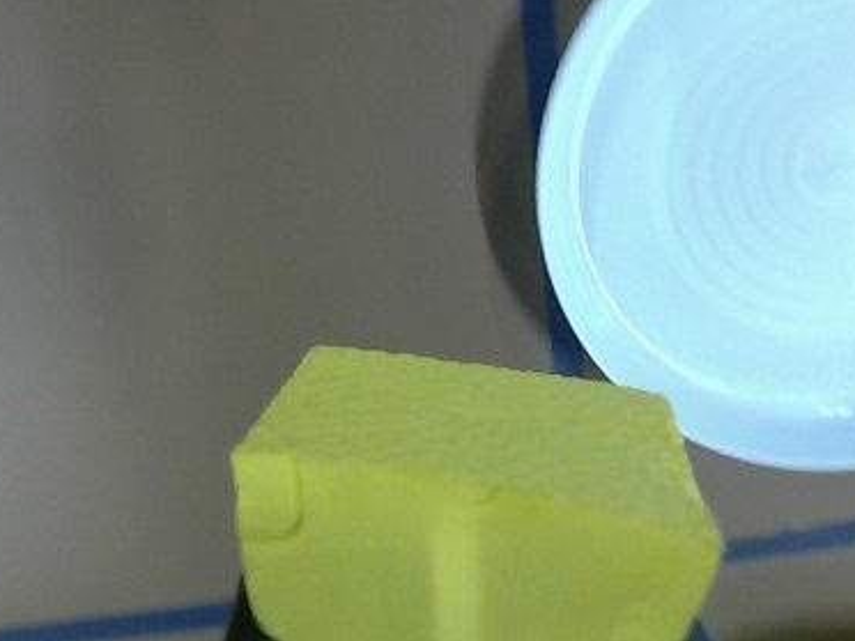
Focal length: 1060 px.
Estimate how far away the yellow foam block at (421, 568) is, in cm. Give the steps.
Actual size ≈ 5.4 cm
Endpoints: (244, 568), (713, 568)
Size in pixels = 713 − 244 = 469 px
Depth = focal length × actual size / size in pixels = 1060 × 5.4 / 469 = 12.2 cm
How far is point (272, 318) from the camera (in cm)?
32.9
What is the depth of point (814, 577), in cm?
35.7
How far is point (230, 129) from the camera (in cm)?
31.4
